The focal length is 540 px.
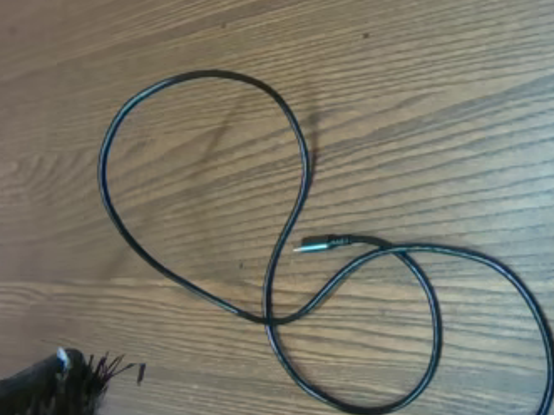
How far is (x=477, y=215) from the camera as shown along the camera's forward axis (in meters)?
0.319

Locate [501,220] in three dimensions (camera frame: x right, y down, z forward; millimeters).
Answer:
(135, 8, 310)

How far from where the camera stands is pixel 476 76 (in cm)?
31.9

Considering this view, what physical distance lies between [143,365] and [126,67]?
0.857ft

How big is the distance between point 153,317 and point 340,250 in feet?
0.634

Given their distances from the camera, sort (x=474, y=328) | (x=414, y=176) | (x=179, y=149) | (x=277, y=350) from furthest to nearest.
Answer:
(x=179, y=149) > (x=277, y=350) > (x=414, y=176) > (x=474, y=328)

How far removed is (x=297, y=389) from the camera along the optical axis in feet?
1.310

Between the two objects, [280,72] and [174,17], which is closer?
[280,72]

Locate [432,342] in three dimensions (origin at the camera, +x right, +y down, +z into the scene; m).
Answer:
(0.099, 0.086, 0.337)

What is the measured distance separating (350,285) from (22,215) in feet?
1.252

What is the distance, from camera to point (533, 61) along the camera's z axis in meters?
0.297

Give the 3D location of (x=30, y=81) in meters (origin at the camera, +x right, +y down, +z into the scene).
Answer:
(-0.245, -0.129, 0.596)

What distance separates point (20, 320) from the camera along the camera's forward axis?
601 millimetres

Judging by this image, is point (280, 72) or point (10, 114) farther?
point (10, 114)

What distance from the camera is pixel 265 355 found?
41.6 cm

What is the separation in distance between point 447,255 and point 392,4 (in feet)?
0.563

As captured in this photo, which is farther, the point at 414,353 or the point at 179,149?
the point at 179,149

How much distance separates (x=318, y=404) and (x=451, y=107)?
0.224 m

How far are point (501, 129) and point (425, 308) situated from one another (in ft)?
0.401

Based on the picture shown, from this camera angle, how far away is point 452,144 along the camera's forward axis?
0.328 meters

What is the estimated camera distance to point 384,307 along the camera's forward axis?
357mm

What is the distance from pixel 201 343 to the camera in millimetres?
454

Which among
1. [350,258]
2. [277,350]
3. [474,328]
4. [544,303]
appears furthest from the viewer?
[277,350]
